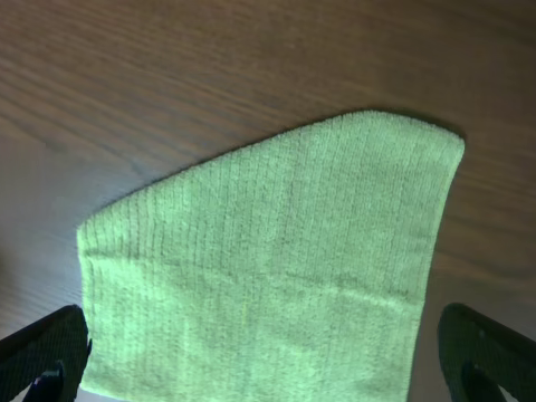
Advance the TCP 40 cm along its approach direction: would it remain short of the cloth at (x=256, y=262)? Write 1 for yes and 0 for no. 0
